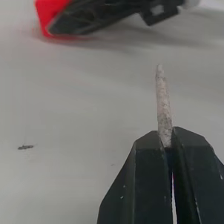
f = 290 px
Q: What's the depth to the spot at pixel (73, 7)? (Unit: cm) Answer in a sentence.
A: It's about 20.9 cm away.
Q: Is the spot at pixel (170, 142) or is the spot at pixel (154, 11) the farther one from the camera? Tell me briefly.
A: The spot at pixel (154, 11), by depth.
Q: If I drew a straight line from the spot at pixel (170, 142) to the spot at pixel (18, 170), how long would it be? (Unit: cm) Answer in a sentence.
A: My estimate is 9.2 cm.
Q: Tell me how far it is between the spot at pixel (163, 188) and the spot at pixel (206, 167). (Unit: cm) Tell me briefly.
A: Straight line: 1.2 cm.
